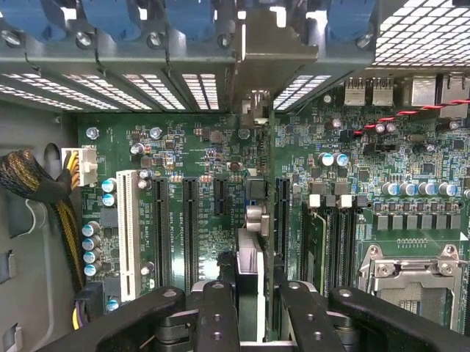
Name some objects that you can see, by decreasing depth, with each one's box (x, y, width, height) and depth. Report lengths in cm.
- black PCIe slot: [152, 177, 19, 110]; 19.8 cm
- black PCIe slot: [275, 177, 16, 96]; 19.5 cm
- cylindrical capacitor: [438, 183, 19, 14]; 19.4 cm
- black PCIe slot: [183, 177, 16, 116]; 19.4 cm
- cylindrical capacitor: [418, 183, 19, 13]; 19.3 cm
- cylindrical capacitor: [400, 183, 16, 14]; 19.3 cm
- cylindrical capacitor: [333, 153, 16, 14]; 19.2 cm
- cylindrical capacitor: [381, 182, 18, 14]; 19.2 cm
- cylindrical capacitor: [319, 153, 15, 13]; 19.1 cm
- cylindrical capacitor: [84, 260, 18, 16]; 19.1 cm
- cylindrical capacitor: [140, 262, 14, 14]; 19.1 cm
- cylindrical capacitor: [83, 248, 18, 16]; 19.0 cm
- cylindrical capacitor: [82, 235, 19, 16]; 19.0 cm
- cylindrical capacitor: [82, 221, 19, 16]; 18.9 cm
- cylindrical capacitor: [102, 193, 15, 14]; 18.7 cm
- cylindrical capacitor: [101, 177, 15, 16]; 18.6 cm
- cylindrical capacitor: [137, 180, 14, 10]; 18.4 cm
- cylindrical capacitor: [130, 143, 15, 12]; 18.3 cm
- white PCI slot: [116, 170, 25, 131]; 18.2 cm
- white power connector: [61, 148, 37, 39]; 17.7 cm

